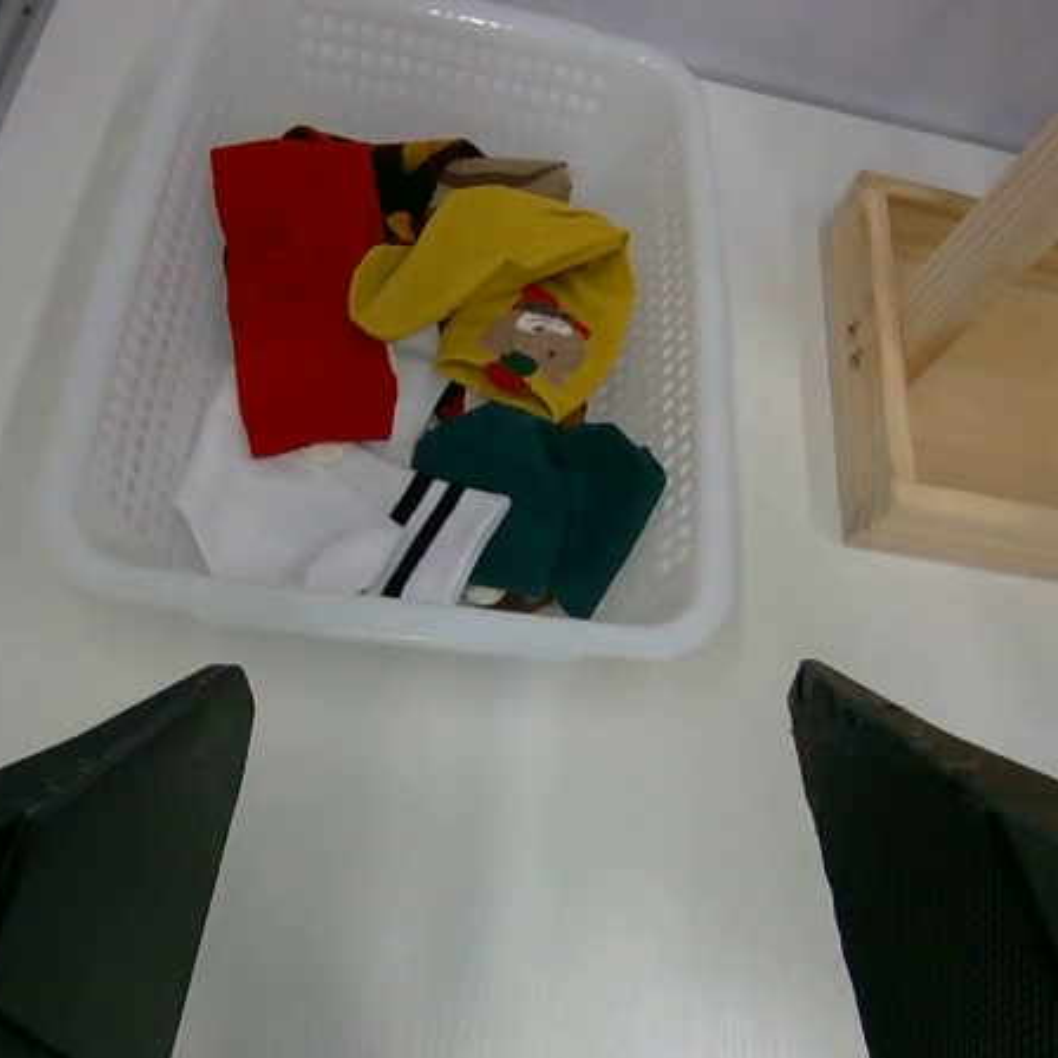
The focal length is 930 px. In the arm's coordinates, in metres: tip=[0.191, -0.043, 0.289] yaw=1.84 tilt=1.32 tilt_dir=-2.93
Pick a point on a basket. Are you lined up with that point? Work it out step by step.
Basket: at (527, 83)
Going straight down, the gripper lands at: (388, 886)
Error right in the image ~ 0.045 m
Error up in the image ~ 0.406 m
Image right, in the arm's axes = (cos(yaw), sin(yaw)) = (cos(1.84), sin(1.84)) = (-0.266, 0.964)
Image up, in the arm's axes = (-sin(yaw), cos(yaw)) = (-0.964, -0.266)
Move = error right * image right + error up * image up = 0.045 * (-0.266, 0.964) + 0.406 * (-0.964, -0.266) = (-0.403, -0.065) m
Target = tip + move = (0.191, -0.043) + (-0.403, -0.065) = (-0.212, -0.108) m
Distance to move = sqrt((-0.403)**2 + (-0.065)**2) = 0.408 m
Lined up (within 0.02 m)? 0.408 >= 0.02, so no
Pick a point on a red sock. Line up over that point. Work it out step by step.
Red sock: at (296, 201)
Going straight down, the gripper lands at: (388, 886)
Error right in the image ~ -0.069 m
Error up in the image ~ 0.303 m
Image right, in the arm's axes = (cos(yaw), sin(yaw)) = (cos(1.84), sin(1.84)) = (-0.266, 0.964)
Image up, in the arm's axes = (-sin(yaw), cos(yaw)) = (-0.964, -0.266)
Move = error right * image right + error up * image up = -0.069 * (-0.266, 0.964) + 0.303 * (-0.964, -0.266) = (-0.274, -0.147) m
Target = tip + move = (0.191, -0.043) + (-0.274, -0.147) = (-0.083, -0.190) m
Distance to move = sqrt((-0.274)**2 + (-0.147)**2) = 0.311 m
Lined up before the move (within 0.02 m)? 0.311 >= 0.02, so no
